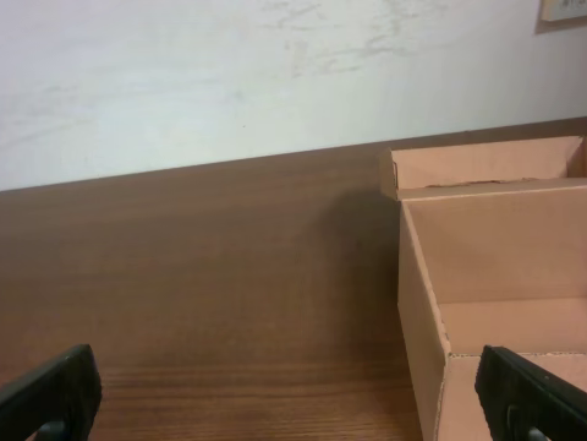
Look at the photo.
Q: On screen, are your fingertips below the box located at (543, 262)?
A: yes
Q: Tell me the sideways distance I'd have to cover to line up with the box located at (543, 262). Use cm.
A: 18.8 to the right
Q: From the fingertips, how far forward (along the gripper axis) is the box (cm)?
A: 18.5
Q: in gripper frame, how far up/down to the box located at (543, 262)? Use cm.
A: 8.2 down
